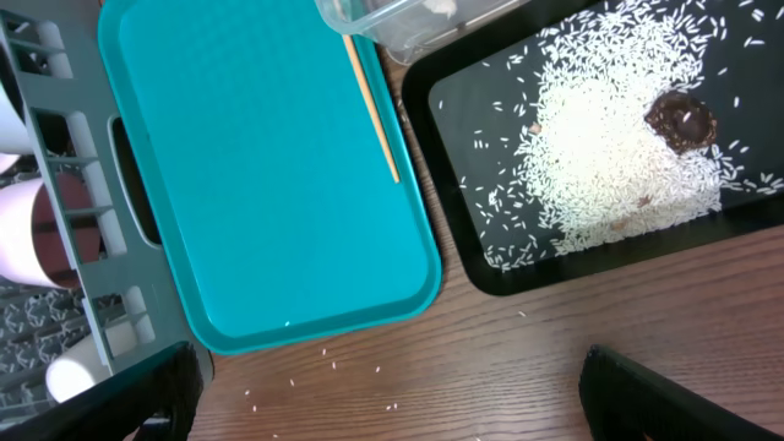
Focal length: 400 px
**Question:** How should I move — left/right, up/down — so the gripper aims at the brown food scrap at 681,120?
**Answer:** right 18.9 cm, up 2.3 cm

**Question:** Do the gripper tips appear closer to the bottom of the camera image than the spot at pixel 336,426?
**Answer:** no

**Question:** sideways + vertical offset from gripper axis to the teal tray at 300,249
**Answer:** left 8.9 cm, down 12.0 cm

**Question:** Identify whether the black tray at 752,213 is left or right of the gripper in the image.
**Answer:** right

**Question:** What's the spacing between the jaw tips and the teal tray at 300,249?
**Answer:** approximately 31.3 cm

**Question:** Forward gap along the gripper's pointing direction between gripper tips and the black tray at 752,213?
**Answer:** approximately 16.4 cm

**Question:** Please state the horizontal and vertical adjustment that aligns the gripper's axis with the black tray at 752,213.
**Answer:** right 23.6 cm, down 3.2 cm

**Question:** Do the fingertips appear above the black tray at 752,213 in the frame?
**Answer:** no

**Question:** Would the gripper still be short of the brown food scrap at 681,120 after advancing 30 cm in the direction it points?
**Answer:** no

